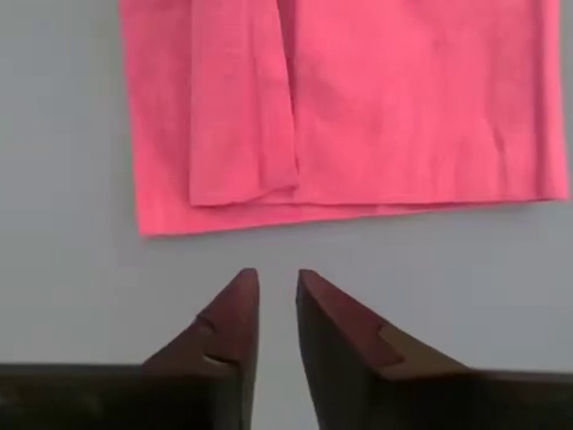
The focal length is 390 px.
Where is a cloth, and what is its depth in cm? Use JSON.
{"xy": [328, 109], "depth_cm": 20.0}
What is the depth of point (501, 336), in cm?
20.5
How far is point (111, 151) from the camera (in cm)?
20.8
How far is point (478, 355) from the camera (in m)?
0.21
